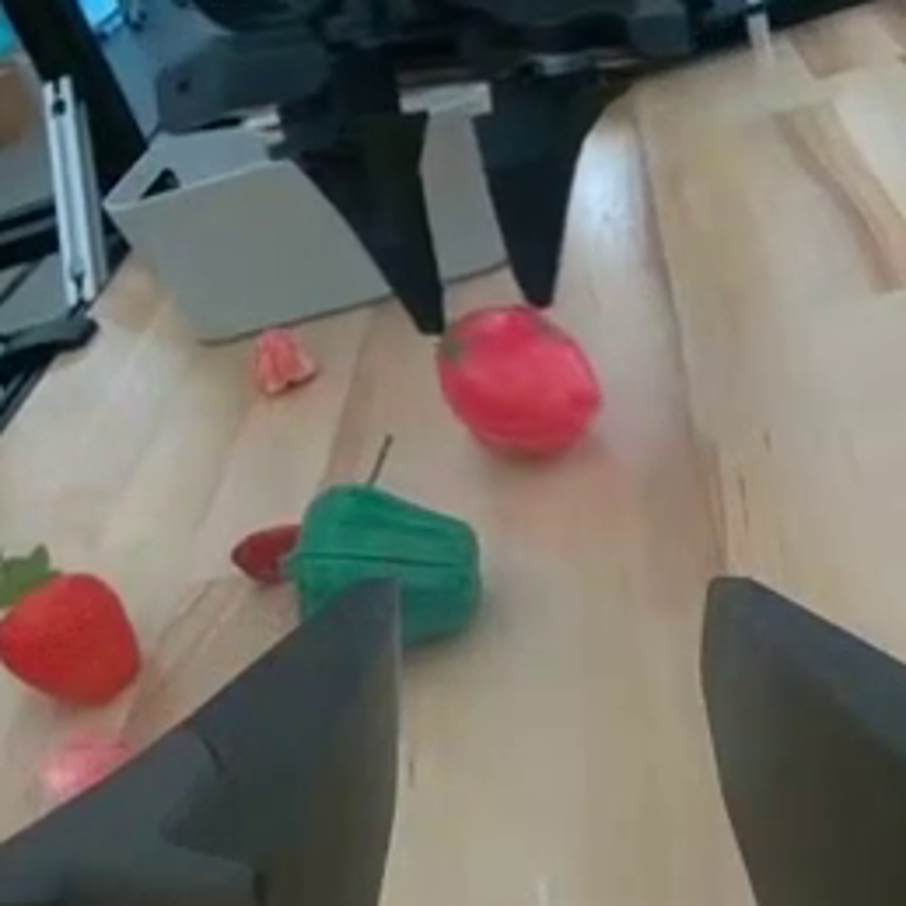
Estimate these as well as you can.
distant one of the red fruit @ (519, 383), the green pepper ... the red fruit
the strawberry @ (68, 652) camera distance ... 350 mm
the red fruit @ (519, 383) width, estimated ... 57 mm
